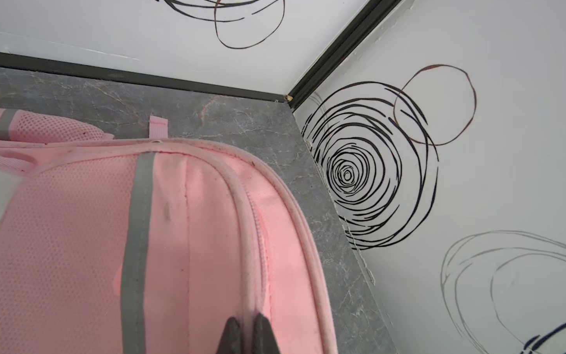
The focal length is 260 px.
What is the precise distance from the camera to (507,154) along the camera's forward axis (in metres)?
0.41

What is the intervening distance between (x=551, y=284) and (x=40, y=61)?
72.2 cm

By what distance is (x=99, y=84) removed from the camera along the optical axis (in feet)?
1.08

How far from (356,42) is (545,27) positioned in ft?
0.84

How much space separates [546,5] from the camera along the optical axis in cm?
37.8

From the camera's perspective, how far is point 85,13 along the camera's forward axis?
0.30 metres

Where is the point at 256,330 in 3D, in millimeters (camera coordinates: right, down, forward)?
(-9, 46, 82)

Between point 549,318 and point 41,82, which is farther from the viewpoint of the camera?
point 549,318

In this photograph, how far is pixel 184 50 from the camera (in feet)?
1.34

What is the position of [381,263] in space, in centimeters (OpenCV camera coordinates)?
(18.9, 16.0, 54.3)

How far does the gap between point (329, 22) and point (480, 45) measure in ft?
0.77

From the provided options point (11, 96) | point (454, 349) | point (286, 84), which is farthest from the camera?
point (286, 84)

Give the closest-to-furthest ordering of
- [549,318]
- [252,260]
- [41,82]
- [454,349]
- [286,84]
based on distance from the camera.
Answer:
[252,260] → [41,82] → [549,318] → [454,349] → [286,84]

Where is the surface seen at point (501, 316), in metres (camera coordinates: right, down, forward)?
(0.313, 0.190, 0.424)

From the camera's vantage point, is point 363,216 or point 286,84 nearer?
point 363,216

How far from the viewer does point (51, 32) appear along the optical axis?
29.7 cm

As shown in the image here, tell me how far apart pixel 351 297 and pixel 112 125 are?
44.2 cm

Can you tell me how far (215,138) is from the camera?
0.42m

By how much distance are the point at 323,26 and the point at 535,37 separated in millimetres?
292

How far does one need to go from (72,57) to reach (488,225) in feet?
2.11

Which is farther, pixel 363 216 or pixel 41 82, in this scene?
pixel 363 216

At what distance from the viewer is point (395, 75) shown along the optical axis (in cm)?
50.6

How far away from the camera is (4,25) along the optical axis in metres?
0.27
